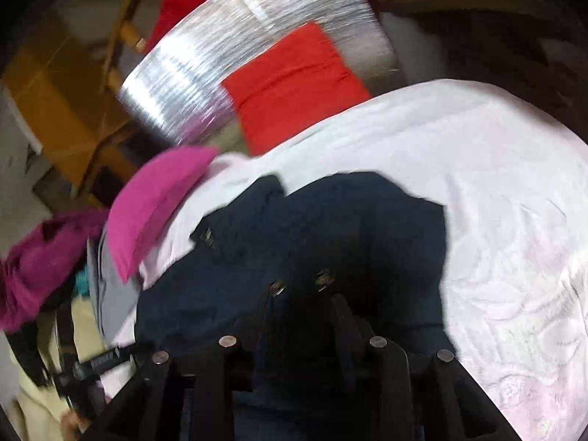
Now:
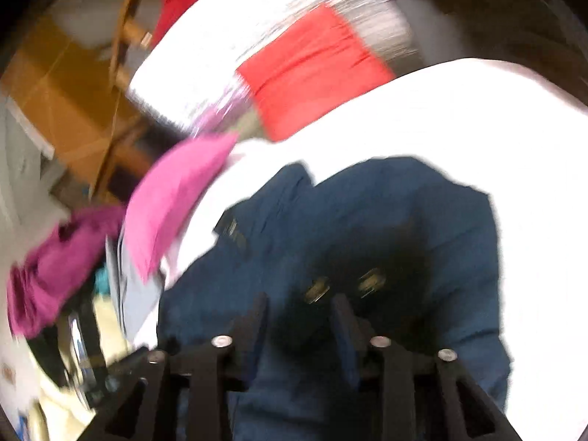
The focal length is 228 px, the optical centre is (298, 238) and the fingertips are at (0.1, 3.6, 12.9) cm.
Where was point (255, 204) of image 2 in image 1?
[230, 212]
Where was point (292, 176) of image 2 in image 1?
[265, 187]
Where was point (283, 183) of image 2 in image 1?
[257, 193]
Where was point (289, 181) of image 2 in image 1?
[262, 191]
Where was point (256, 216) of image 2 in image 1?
[231, 223]
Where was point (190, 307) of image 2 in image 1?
[167, 308]
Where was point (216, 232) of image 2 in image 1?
[193, 237]
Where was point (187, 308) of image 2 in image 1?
[164, 310]
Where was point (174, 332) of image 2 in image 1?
[151, 333]
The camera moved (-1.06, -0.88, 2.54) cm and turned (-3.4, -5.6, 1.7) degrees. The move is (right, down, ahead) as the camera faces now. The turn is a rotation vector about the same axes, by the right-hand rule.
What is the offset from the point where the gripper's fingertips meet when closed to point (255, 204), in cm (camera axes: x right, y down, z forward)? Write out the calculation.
In image 1: (230, 212)
Lens distortion: small
Without the rotation = (230, 212) rotated by (3.4, 5.6, -1.7) degrees = (252, 201)
Shift in x = 252 - 255 = -3 px, too small to triangulate
Depth: about 29.2 cm
Right of the camera = (x - centre x) * depth / focal length = (255 - 298) * 29.2 / 228 = -5.5 cm
Down from the camera = (y - centre y) * depth / focal length = (204 - 238) * 29.2 / 228 = -4.4 cm
Offset = (right, down, depth) - fingertips = (-5.5, -4.4, 29.2) - (0.1, 3.6, 12.9) = (-5.6, -8.0, 16.3) cm
Is that point where the fingertips would close? no
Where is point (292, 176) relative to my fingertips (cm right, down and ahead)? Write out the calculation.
In image 1: (265, 187)
Lens distortion: small
Without the rotation = (265, 187) rotated by (3.4, 5.6, -1.7) degrees = (285, 174)
Shift in x = 285 - 292 = -7 px, too small to triangulate
Depth: about 29.0 cm
Right of the camera = (x - centre x) * depth / focal length = (292 - 298) * 29.0 / 228 = -0.8 cm
Down from the camera = (y - centre y) * depth / focal length = (176 - 238) * 29.0 / 228 = -7.9 cm
Offset = (right, down, depth) - fingertips = (-0.8, -7.9, 29.0) - (0.1, 3.6, 12.9) = (-0.9, -11.5, 16.1) cm
Is that point where the fingertips would close? no
